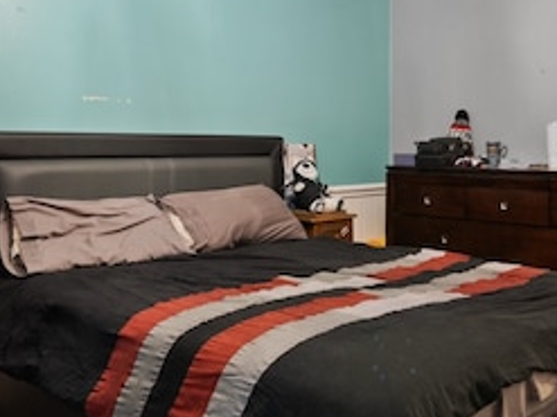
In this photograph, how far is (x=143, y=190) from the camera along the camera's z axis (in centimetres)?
342

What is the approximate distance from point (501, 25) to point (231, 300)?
2934mm

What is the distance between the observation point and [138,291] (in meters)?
2.33

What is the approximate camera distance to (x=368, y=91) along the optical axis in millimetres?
4690

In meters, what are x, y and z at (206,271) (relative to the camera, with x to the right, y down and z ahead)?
(-0.25, 0.23, 2.63)

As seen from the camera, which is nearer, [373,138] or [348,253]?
[348,253]

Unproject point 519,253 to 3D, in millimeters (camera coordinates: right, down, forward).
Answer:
(1317, 246, 3580)

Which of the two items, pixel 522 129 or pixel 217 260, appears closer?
pixel 217 260

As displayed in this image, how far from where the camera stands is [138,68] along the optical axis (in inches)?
139

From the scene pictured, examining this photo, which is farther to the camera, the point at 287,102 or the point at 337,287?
the point at 287,102

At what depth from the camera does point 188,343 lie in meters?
1.83

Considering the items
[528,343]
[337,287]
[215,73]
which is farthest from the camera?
[215,73]

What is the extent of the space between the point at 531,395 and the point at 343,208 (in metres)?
2.76

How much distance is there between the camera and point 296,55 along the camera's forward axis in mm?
4206

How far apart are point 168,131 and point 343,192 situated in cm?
137

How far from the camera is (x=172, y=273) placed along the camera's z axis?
259 cm

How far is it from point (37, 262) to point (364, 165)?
8.12 feet

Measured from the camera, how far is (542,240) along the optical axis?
11.4 ft

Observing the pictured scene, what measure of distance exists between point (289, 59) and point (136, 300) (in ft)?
7.67

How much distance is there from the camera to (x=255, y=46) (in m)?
3.98

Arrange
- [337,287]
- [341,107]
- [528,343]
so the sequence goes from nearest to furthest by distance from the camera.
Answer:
[528,343] → [337,287] → [341,107]

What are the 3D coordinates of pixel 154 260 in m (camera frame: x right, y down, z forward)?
(-0.49, 0.21, 2.95)

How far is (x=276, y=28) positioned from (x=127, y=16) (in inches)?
37.8
